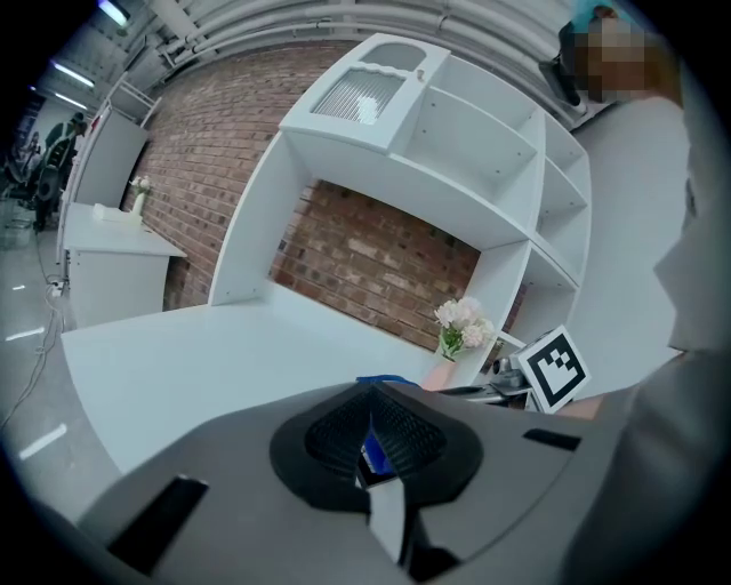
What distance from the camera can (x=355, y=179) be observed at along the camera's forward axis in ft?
1.58

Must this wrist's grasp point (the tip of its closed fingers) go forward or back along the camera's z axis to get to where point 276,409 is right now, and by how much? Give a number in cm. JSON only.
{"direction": "back", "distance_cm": 4.6}

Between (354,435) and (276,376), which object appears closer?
(354,435)

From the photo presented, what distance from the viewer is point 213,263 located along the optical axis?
67.2cm

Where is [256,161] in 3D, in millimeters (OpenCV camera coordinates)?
(-532, -636, 619)

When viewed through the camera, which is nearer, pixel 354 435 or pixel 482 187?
pixel 354 435

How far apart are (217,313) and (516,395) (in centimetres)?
58.7

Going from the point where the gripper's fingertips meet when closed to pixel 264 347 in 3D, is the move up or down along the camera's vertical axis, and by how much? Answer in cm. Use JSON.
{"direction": "down", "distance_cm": 6.7}

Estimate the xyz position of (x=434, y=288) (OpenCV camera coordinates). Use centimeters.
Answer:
(26.3, -2.5, 65.7)

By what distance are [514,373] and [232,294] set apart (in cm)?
64.1

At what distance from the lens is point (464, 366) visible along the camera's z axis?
16.05 inches

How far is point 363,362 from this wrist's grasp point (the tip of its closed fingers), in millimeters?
414

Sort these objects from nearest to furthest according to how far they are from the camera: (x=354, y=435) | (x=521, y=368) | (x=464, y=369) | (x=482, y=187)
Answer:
1. (x=354, y=435)
2. (x=521, y=368)
3. (x=464, y=369)
4. (x=482, y=187)

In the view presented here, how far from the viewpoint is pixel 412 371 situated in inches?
22.39

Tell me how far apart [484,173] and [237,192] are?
108.7 centimetres

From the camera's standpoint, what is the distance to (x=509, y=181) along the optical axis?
1.450 feet

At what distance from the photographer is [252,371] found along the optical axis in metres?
0.27

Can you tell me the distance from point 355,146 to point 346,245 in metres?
0.36

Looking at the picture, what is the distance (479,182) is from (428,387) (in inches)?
29.70

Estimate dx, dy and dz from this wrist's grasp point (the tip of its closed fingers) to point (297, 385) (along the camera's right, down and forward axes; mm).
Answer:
(-141, 119, 182)

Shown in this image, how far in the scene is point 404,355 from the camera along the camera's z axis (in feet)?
1.96

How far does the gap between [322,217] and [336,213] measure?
0.06 metres

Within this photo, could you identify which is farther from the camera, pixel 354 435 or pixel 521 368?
pixel 521 368

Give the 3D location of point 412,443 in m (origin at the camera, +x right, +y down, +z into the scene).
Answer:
(0.021, 0.071, 0.066)

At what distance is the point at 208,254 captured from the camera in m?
0.67

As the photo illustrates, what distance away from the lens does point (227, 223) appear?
2.136 feet

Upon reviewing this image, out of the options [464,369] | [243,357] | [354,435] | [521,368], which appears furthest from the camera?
[464,369]
